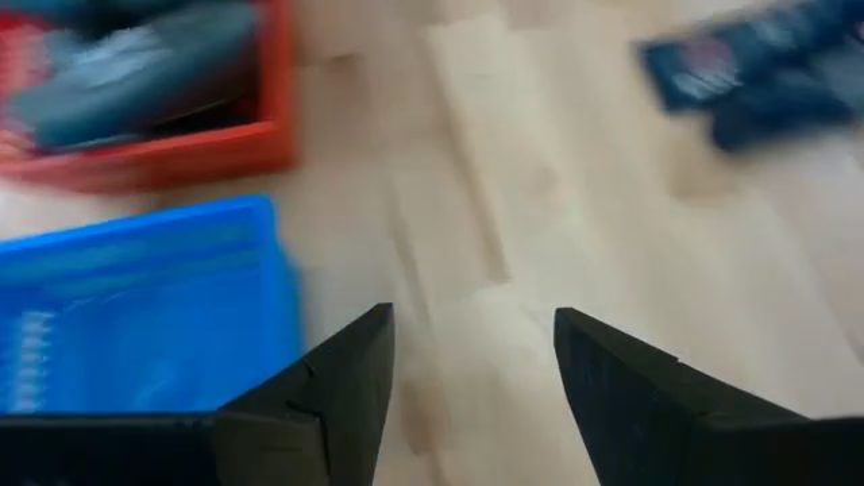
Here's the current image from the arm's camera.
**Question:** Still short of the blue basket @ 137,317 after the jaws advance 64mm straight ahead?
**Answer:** yes

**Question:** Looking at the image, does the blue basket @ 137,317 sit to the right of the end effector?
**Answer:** no

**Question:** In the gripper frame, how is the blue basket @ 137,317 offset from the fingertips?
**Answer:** left 153mm; down 47mm; forward 86mm

